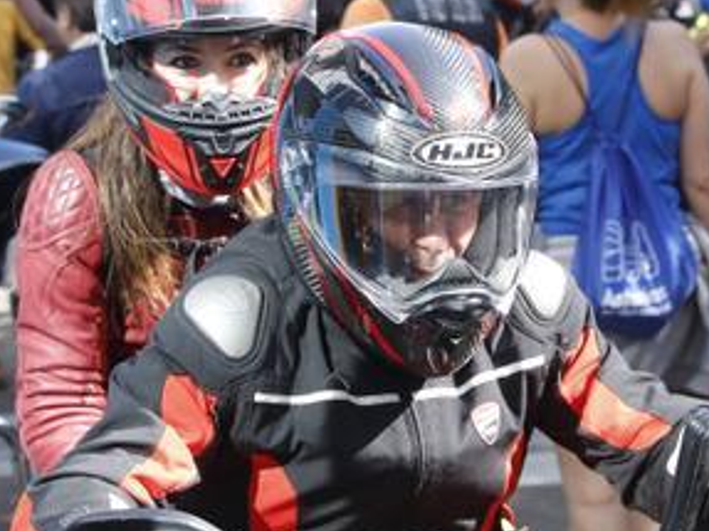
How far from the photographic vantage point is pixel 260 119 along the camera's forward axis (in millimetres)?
3762

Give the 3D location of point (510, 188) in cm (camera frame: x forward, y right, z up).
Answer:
(278, 18, 9)

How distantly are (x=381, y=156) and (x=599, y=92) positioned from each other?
283 centimetres

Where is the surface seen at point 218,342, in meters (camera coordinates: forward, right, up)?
(2.94, -0.17, -0.09)

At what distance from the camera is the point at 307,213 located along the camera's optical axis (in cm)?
286

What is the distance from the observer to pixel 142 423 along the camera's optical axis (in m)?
2.90

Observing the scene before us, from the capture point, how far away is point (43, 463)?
365cm

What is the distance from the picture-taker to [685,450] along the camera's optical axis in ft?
9.60

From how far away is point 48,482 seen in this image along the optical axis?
2845mm

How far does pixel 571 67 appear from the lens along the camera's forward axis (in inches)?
216

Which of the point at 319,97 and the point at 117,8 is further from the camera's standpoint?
the point at 117,8

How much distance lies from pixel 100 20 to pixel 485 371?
1.17m

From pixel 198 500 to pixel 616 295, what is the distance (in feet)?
8.15

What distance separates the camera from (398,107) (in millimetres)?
2750

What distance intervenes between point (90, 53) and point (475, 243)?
161 inches

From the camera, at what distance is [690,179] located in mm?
5669

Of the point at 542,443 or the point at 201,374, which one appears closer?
the point at 201,374

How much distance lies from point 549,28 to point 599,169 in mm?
384

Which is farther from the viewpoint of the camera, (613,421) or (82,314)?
(82,314)

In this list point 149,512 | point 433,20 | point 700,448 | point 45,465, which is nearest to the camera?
point 149,512

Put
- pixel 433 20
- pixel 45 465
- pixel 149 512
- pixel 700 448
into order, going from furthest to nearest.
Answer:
1. pixel 433 20
2. pixel 45 465
3. pixel 700 448
4. pixel 149 512

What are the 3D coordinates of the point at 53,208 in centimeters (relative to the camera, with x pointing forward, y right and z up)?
(384, -48, 9)

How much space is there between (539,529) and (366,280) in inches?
170
